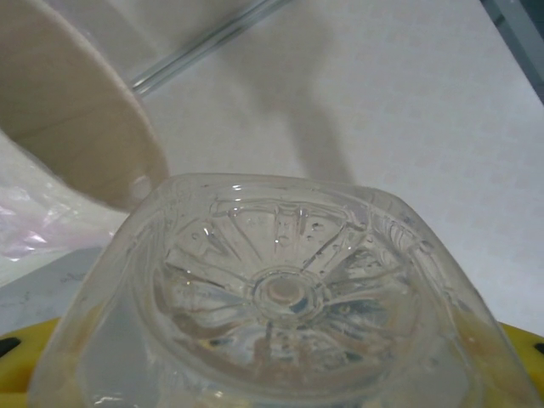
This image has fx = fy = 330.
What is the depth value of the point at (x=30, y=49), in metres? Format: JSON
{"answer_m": 0.38}
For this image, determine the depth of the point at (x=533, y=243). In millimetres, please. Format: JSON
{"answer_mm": 674}
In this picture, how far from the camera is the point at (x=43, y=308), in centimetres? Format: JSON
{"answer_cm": 51}
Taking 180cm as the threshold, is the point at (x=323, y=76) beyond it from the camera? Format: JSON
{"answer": false}
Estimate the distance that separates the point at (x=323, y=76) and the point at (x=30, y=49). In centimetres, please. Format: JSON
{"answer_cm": 55}
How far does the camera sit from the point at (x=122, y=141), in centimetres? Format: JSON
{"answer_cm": 45}
